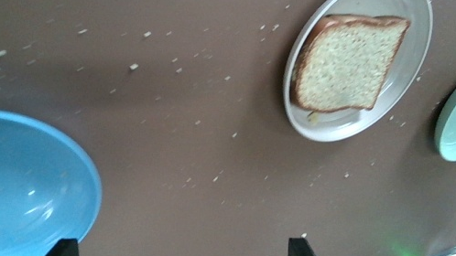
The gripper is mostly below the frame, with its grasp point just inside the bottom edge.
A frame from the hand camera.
1. How much more must the gripper move forward for its fingers to be level with the bread slice at pixel (349, 50), in centimeters? Number only.
22.1
2. Say the depth of the blue plate at pixel (4, 186). [centimeters] Number only.
31.4
3. State the lateral offset of the bread slice at pixel (349, 50) with respect to the gripper tips. [centimeters] Number only. Count left as positive.
-16.0
4. Left or right: which way must the jaws travel to line up with the blue plate at pixel (4, 186)?
left
5. Measure how far the bread slice at pixel (349, 50) sits above or below the gripper's centerline in the wrist view. [centimeters] Number only. Positive means up.
10.8
